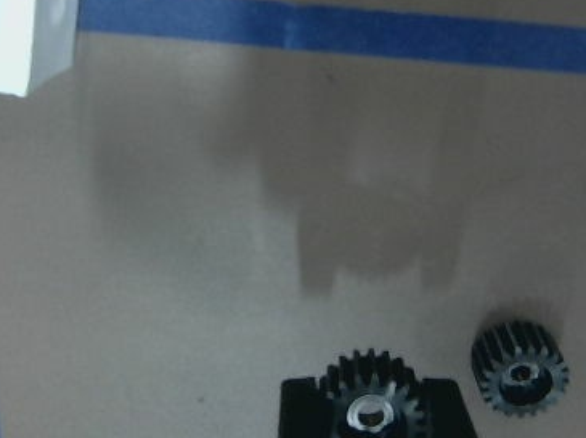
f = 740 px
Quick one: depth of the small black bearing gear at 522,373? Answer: It's about 183 millimetres away.
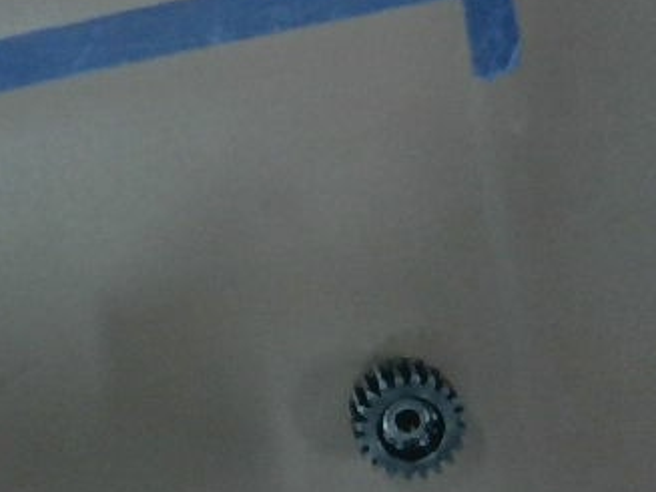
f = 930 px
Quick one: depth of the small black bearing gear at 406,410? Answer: It's about 187 millimetres away.
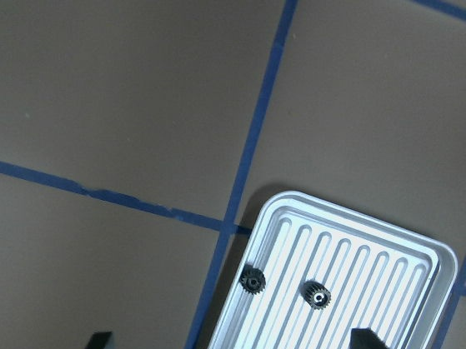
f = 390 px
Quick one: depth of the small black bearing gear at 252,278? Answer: It's about 345 millimetres away.
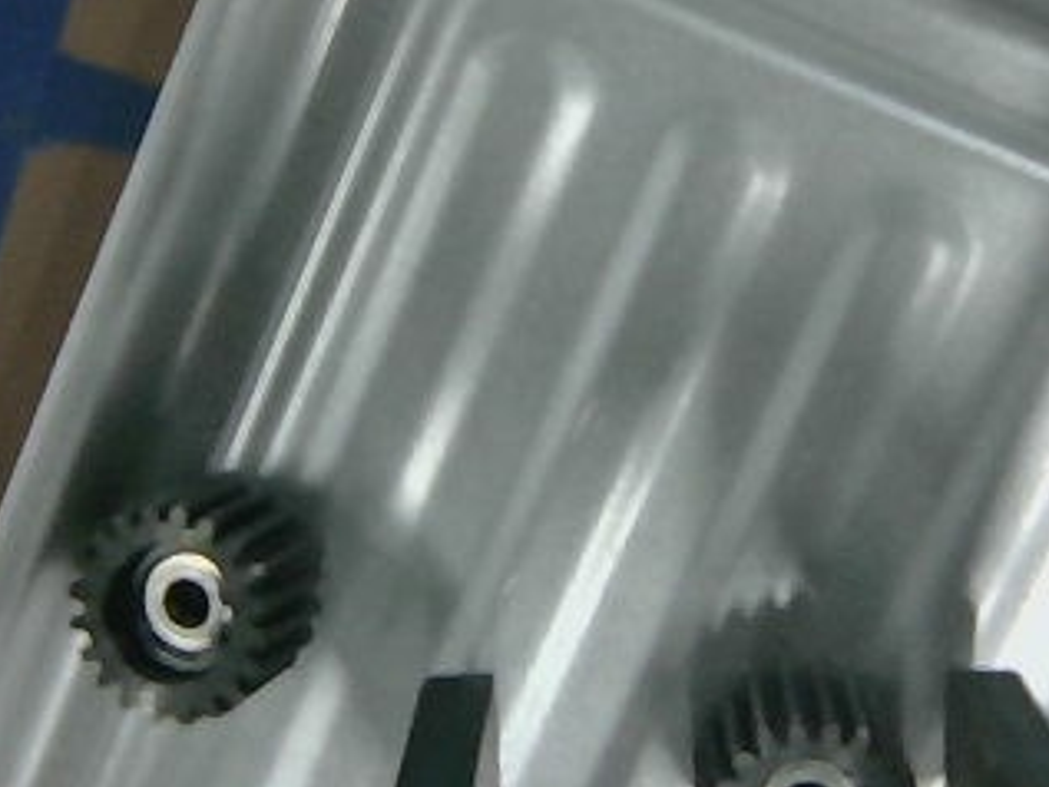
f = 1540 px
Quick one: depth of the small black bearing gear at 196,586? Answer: It's about 149 millimetres away.
